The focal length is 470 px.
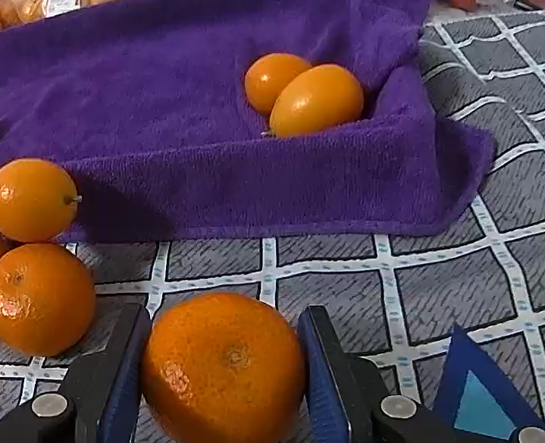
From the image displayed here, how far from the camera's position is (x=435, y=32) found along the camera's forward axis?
0.28 metres

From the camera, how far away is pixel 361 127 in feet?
0.52

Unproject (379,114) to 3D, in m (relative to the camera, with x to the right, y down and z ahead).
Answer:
(0.045, -0.044, 0.186)

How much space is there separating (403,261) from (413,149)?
0.04 meters

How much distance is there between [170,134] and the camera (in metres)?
0.23

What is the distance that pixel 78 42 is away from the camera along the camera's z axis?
32.0cm

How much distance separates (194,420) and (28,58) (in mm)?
336

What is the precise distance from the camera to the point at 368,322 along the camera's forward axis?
5.80 inches

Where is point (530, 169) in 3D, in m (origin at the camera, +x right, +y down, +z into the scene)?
(0.106, -0.020, 0.169)

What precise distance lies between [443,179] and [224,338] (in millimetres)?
114

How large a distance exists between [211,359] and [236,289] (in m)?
0.07

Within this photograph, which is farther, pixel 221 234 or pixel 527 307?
pixel 221 234

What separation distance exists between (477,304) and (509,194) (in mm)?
56

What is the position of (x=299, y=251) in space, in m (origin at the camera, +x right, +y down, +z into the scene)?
(0.010, 0.011, 0.171)

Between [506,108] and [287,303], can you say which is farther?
[506,108]

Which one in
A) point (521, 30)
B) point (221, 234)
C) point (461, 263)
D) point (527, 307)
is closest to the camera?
point (527, 307)

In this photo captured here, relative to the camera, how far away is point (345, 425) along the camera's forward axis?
3.02 inches

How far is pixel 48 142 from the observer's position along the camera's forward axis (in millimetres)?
241

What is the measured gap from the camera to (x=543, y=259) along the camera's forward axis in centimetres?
14.3

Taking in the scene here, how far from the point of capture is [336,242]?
17.2 cm

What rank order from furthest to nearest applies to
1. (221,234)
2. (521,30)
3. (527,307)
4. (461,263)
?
1. (521,30)
2. (221,234)
3. (461,263)
4. (527,307)

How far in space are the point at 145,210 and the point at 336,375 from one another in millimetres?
111
